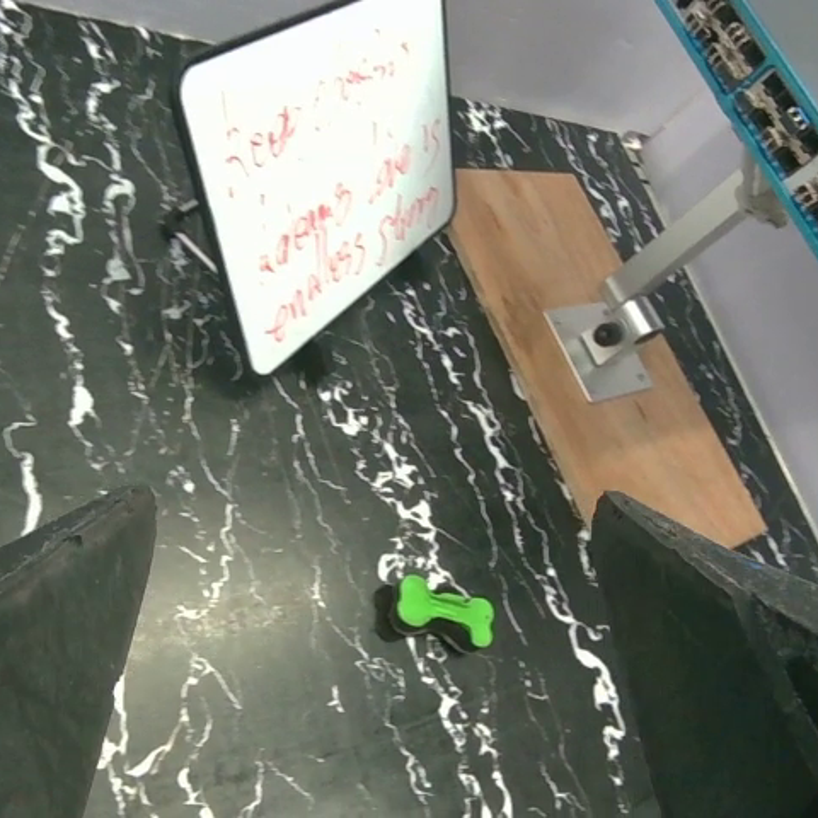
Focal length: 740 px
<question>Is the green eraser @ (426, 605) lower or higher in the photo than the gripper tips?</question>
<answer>lower</answer>
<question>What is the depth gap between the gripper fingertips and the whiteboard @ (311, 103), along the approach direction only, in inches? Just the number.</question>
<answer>14.9</answer>
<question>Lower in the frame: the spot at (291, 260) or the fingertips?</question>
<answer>the fingertips</answer>
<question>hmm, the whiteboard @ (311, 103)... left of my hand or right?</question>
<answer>left</answer>
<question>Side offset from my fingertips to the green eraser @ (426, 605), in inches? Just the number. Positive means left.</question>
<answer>-1.3</answer>
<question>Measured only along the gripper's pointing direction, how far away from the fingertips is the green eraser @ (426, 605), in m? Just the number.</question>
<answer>0.137</answer>
